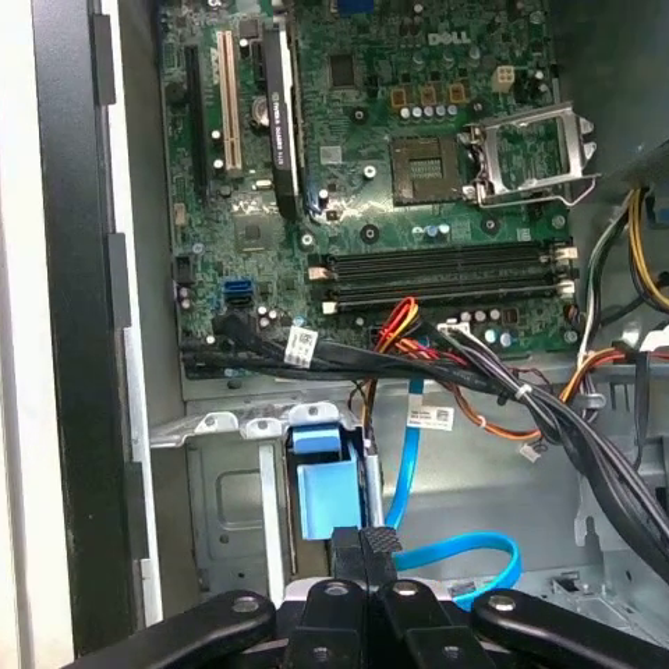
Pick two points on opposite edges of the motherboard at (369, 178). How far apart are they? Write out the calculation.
True size ≈ 23.3 cm
Edge pixels: (170, 178), (560, 178)
Apparent size = 560 - 170 = 390 px
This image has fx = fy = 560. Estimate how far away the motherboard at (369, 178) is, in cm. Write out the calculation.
Depth = focal length * true size / apparent size = 560 * 23.3 / 390 = 33.5 cm
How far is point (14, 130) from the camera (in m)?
0.18
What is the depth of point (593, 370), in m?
0.32
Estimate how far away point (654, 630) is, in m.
0.28
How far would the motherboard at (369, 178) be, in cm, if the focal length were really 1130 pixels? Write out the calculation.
Depth = focal length * true size / apparent size = 1130 * 23.3 / 390 = 67.5 cm
